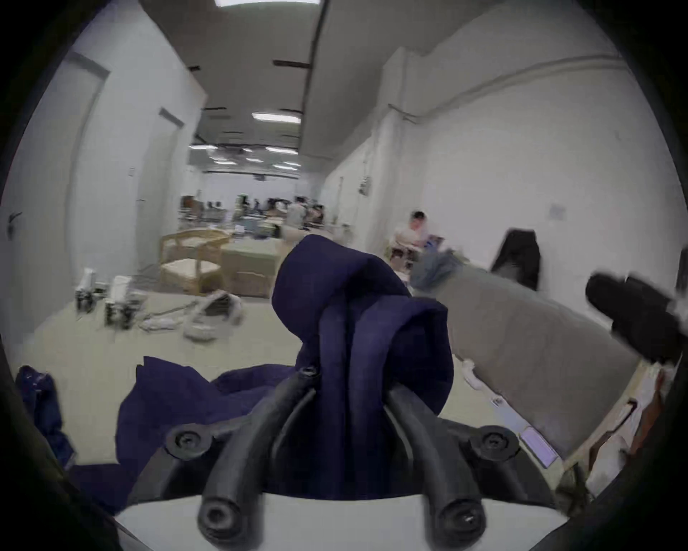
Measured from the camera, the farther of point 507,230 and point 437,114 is point 437,114.
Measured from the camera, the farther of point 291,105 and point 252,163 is point 252,163.
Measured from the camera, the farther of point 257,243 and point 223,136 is point 223,136.
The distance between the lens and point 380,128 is 3.5 meters.
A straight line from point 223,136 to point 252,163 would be 2.5 meters long.
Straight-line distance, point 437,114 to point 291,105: 6.0 meters.
